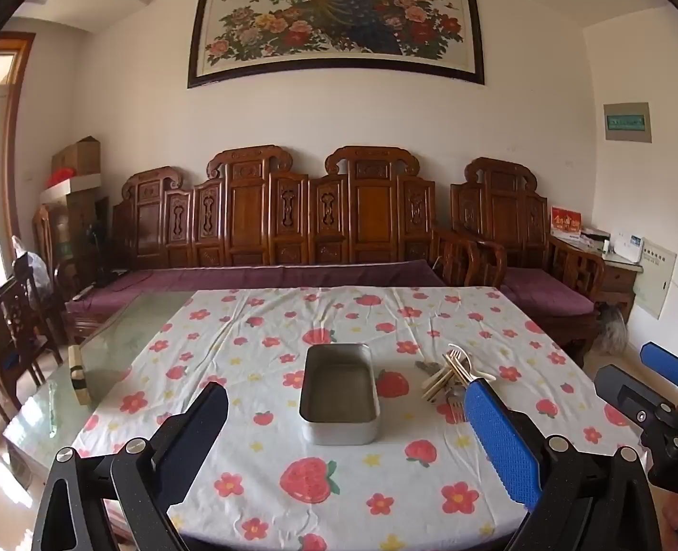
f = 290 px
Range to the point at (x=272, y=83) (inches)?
56.1 inches

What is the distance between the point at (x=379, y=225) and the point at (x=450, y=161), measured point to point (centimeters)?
59.1 centimeters

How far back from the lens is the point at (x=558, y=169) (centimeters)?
149.8 centimeters

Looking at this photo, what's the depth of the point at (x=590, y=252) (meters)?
1.170 meters

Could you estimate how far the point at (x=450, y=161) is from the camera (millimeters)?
1549 millimeters

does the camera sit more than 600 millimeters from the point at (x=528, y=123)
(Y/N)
Y

